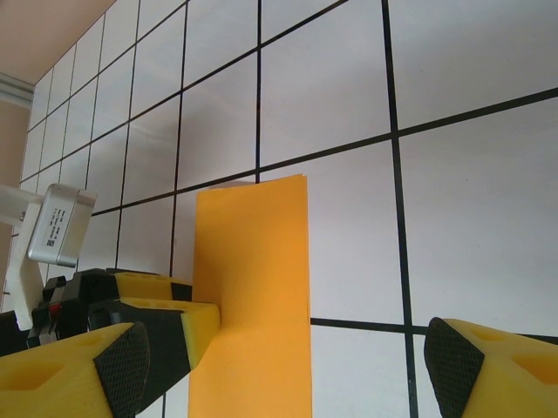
how far away is the surface at (x=161, y=385) from the camera in this shot
(in centimeters) A rough figure will do.
Answer:
19 cm.
how far away is the surface at (x=132, y=391) from the camera in this shot
(in centimeters) A rough figure will do.
Answer:
8 cm.
how far away is the surface at (x=61, y=83) from the camera in this shot
(in centimeters) A rough figure will do.
Answer:
57 cm.
how far away is the surface at (x=399, y=32) from the camera in this shot
(in centimeters) A rough figure will do.
Answer:
19 cm.
